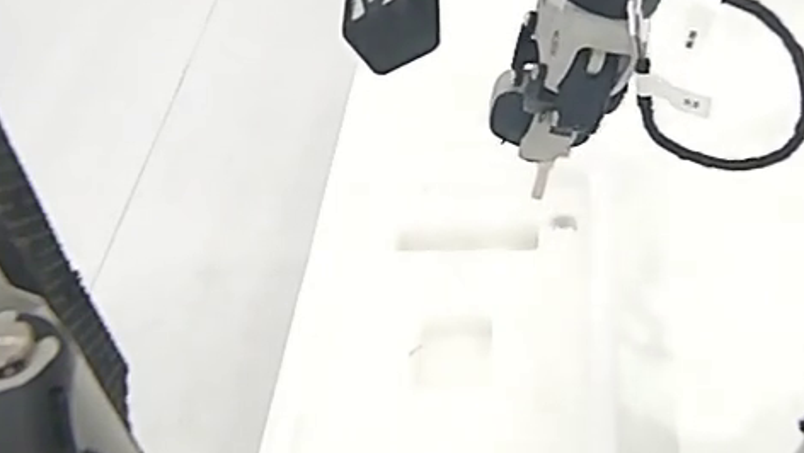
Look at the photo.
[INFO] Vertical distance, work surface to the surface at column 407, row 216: 2.5 centimetres
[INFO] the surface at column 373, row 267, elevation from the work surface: 2.8 centimetres
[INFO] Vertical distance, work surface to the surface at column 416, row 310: 2.5 centimetres
